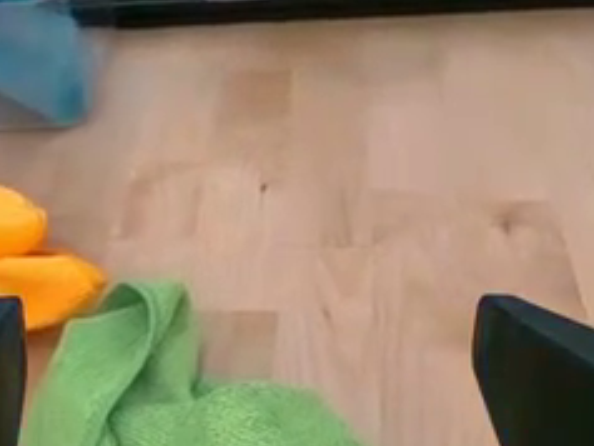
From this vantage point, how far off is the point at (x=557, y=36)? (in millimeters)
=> 573
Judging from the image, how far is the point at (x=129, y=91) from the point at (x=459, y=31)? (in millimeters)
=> 234
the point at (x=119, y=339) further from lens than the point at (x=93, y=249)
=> No.
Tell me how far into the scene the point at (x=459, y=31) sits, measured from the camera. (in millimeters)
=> 586
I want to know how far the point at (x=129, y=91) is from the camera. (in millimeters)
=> 551
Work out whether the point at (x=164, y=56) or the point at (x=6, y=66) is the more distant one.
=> point at (x=164, y=56)
